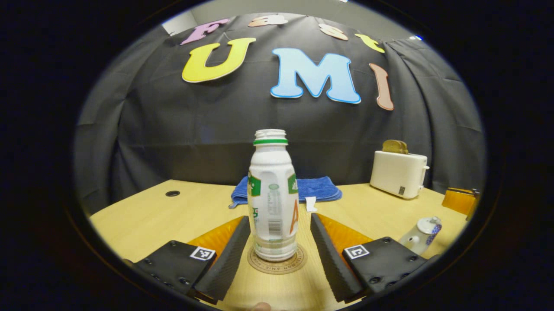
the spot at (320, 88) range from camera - 433 millimeters.
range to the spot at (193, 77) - 407 millimeters.
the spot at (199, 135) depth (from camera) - 472 millimeters.
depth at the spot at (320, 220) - 127 millimeters.
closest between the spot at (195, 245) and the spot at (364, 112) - The spot at (195, 245).
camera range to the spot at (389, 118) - 479 millimeters.
